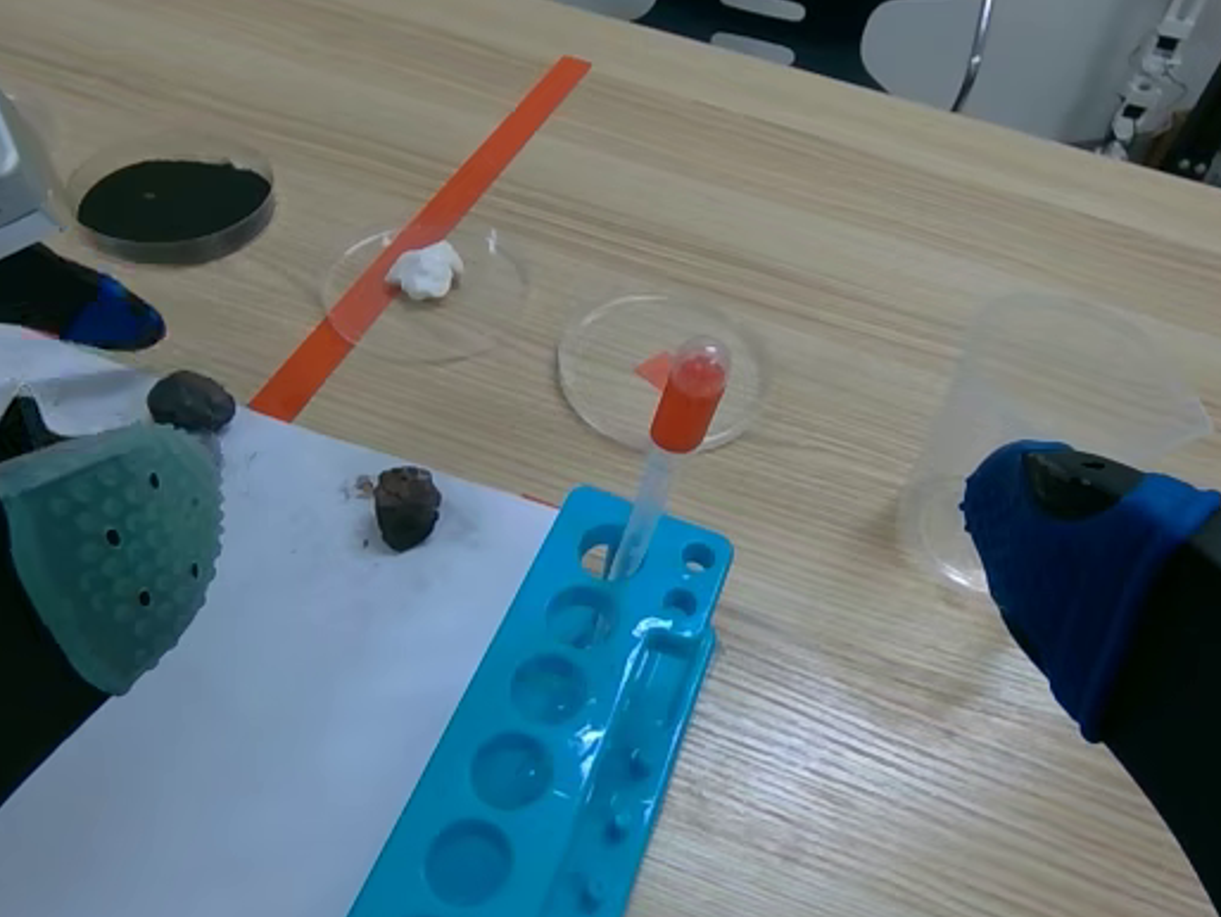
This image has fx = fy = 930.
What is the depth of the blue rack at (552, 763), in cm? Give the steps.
Actual size ≈ 5.7 cm
Edge pixels: (441, 743), (642, 849)
Apparent size = √((642 − 441)² + (849 − 743)²) = 227 px
Distance from the camera = focal length × actual size ÷ apparent size = 930 × 5.7 ÷ 227 = 23.4 cm
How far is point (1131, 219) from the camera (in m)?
0.53
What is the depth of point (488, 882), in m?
0.21
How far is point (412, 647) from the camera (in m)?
0.31
